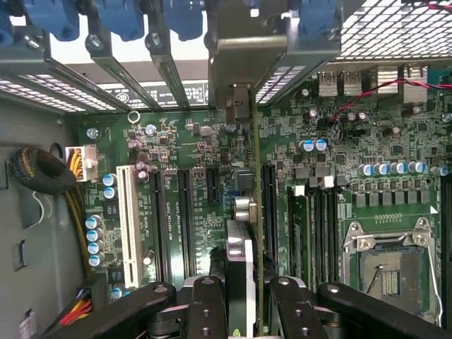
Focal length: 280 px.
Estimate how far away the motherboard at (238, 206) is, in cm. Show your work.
Physical span ≈ 27.4 cm
Opposite edges: (86, 206), (441, 206)
Span in pixels = 441 − 86 = 355 px
Distance from the camera = focal length × physical span / span in pixels = 280 × 27.4 / 355 = 21.6 cm
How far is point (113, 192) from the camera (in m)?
0.20
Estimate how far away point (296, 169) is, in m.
0.21
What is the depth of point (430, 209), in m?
0.22
